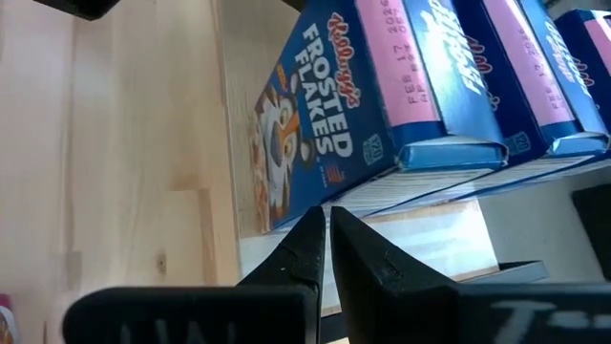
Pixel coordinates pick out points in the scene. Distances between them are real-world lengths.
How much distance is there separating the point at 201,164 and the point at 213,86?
0.098 metres

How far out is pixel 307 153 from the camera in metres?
0.114

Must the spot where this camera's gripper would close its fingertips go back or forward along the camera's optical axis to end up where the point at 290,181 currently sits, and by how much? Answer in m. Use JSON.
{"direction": "forward", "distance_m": 0.020}

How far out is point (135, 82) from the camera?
1.066 ft

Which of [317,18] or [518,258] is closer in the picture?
[317,18]

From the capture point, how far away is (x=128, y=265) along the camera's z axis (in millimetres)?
271

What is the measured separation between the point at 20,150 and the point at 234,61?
8.56 inches

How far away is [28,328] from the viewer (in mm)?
233

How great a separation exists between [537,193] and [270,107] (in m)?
2.291

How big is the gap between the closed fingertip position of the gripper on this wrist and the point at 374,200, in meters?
0.017

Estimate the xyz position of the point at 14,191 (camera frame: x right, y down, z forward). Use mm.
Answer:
(-242, 20, 256)

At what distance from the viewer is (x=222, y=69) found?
0.673ft

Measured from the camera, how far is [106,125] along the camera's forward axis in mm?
301

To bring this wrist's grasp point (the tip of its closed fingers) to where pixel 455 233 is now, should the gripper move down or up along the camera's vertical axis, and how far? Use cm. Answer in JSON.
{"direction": "down", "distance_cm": 3.0}

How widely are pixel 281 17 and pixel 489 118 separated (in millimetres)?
193

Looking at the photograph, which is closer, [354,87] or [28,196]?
[354,87]

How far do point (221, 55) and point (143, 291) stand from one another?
0.650 feet

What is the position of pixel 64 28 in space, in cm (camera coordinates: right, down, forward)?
(-24.7, -14.4, 31.5)

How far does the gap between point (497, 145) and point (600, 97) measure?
9.8 cm

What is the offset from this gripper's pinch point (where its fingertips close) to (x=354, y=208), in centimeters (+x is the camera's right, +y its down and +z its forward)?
(1.0, -0.2, 1.7)

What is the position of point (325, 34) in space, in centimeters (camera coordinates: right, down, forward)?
(0.7, -4.4, 10.1)

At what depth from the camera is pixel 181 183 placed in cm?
31.1

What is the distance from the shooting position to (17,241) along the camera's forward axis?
0.247m

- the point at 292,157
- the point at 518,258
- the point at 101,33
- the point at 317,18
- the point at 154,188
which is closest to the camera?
the point at 317,18

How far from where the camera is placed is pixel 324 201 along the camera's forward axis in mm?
104

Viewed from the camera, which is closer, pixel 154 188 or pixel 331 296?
pixel 331 296

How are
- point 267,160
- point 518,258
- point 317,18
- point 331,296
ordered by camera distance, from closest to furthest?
1. point 317,18
2. point 267,160
3. point 331,296
4. point 518,258
